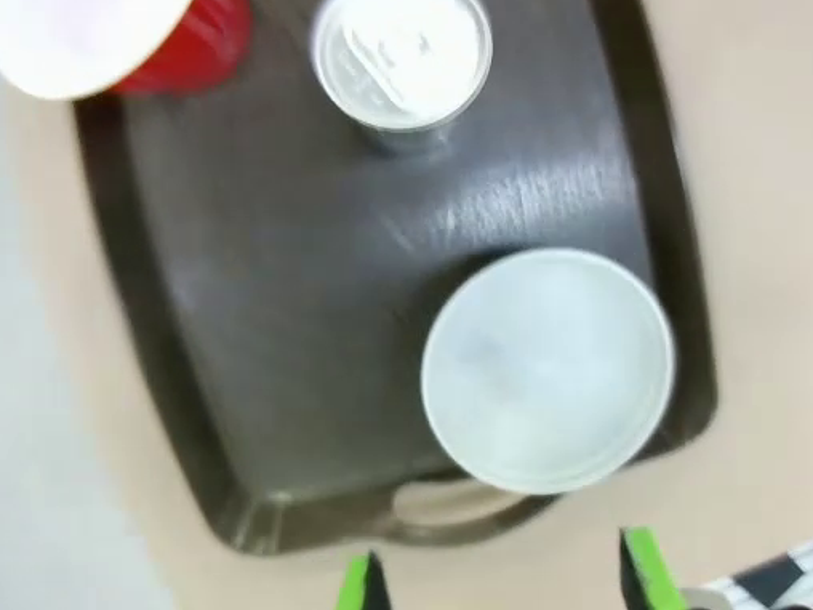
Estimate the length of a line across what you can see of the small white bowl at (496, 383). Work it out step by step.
Actual size ~ 12.4 cm
Opposite edges: (548, 248), (548, 493)
Apparent size = 493 - 248 = 245 px
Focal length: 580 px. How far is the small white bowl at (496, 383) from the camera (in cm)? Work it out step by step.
Depth = focal length * actual size / apparent size = 580 * 12.4 / 245 = 29.4 cm
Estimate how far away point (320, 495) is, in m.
0.32
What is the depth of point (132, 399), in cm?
28.8
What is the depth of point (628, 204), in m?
0.30
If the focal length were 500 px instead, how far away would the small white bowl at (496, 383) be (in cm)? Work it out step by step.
Depth = focal length * actual size / apparent size = 500 * 12.4 / 245 = 25.3 cm
